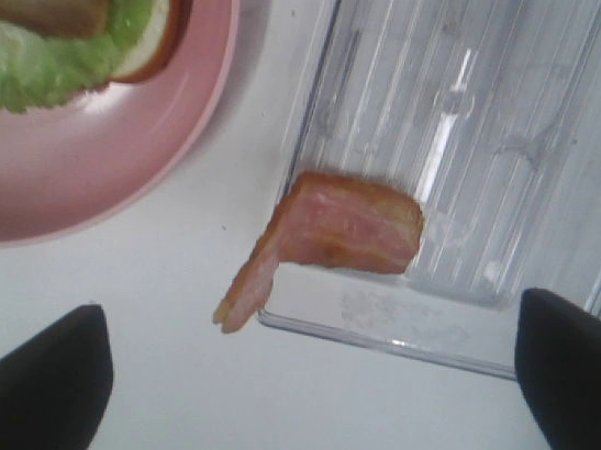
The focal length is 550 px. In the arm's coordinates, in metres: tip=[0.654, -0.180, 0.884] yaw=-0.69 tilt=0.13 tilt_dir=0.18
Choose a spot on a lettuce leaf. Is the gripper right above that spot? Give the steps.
Lettuce leaf: pixel (12, 69)
Where the gripper would land: (285, 227)
Error right in the picture ~ -0.097 m
Error up in the picture ~ 0.050 m
Picture right, in the arm's axes = (cos(yaw), sin(yaw)) = (cos(-0.69), sin(-0.69)) = (0.771, -0.637)
Picture up, in the arm's axes = (-sin(yaw), cos(yaw)) = (0.637, 0.771)
Move = error right * picture right + error up * picture up = -0.097 * (0.771, -0.637) + 0.050 * (0.637, 0.771) = (-0.043, 0.100) m
Goal = tip + move = (0.654, -0.180) + (-0.043, 0.100) = (0.611, -0.080) m
Distance to move = sqrt((-0.043)**2 + 0.100**2) = 0.109 m
Lined up (within 0.02 m)? 0.109 >= 0.02, so no
